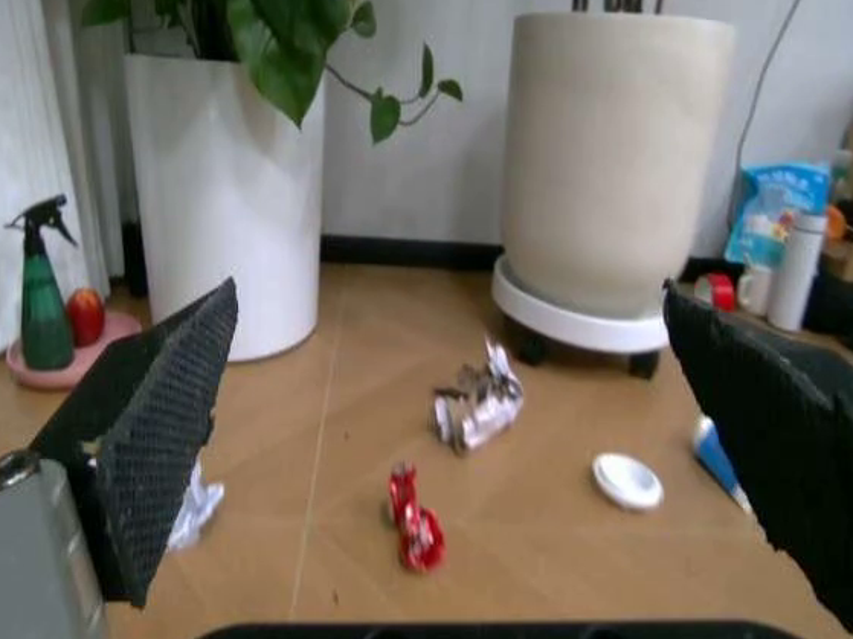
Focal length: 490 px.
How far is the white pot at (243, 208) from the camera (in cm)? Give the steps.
True span ≈ 33.4 cm
Edge pixels: (141, 208), (319, 208)
Apparent span = 319 − 141 = 178 px
Depth = focal length × true span ÷ apparent span = 490 × 33.4 ÷ 178 = 91.9 cm
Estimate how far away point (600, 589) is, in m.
0.59
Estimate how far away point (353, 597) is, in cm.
56.1
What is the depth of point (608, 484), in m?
0.72
